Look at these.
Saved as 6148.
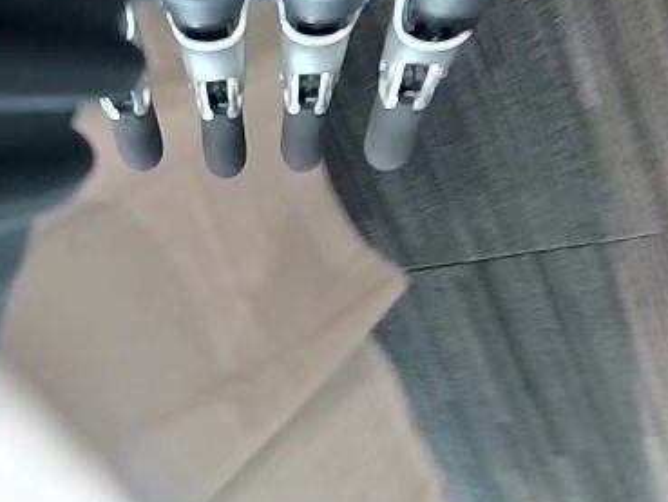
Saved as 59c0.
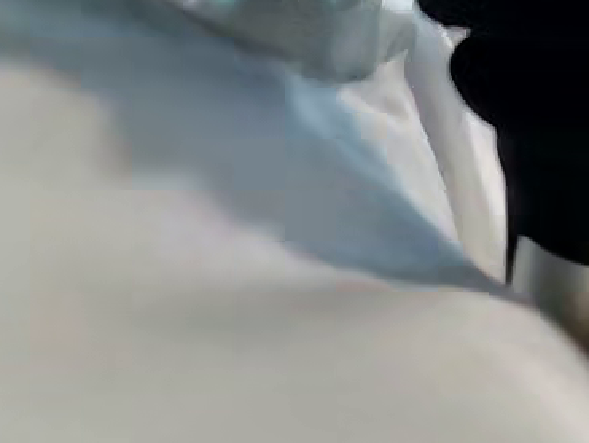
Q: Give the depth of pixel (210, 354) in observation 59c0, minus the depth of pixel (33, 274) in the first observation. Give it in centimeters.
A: -24.3 cm
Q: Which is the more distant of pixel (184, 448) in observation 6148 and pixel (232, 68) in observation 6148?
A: pixel (184, 448) in observation 6148
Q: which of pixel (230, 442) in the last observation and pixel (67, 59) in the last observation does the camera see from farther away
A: pixel (67, 59) in the last observation
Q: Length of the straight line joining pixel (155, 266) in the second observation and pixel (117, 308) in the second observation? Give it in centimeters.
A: approximately 0.9 cm
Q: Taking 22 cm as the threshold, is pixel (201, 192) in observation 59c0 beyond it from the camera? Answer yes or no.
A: no
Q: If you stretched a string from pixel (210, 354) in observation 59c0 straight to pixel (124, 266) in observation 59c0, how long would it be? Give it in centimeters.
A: approximately 2.2 cm
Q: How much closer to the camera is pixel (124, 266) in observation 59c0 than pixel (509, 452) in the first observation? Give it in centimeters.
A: 86.0 cm
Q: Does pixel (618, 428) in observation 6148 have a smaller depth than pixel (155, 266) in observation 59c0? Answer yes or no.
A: no
